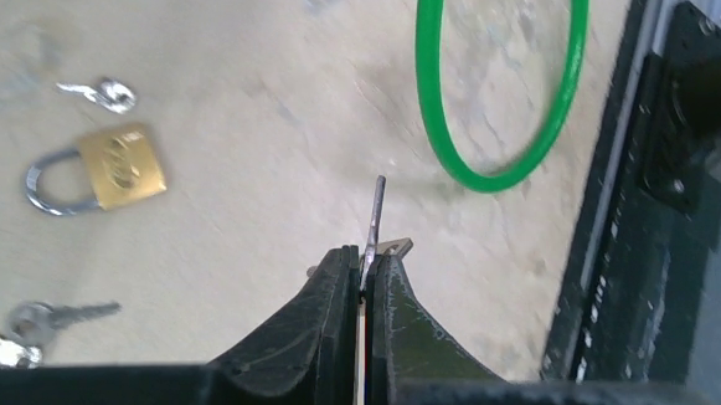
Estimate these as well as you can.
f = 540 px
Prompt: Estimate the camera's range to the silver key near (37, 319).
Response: about 24.3cm

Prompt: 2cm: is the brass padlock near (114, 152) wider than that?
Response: yes

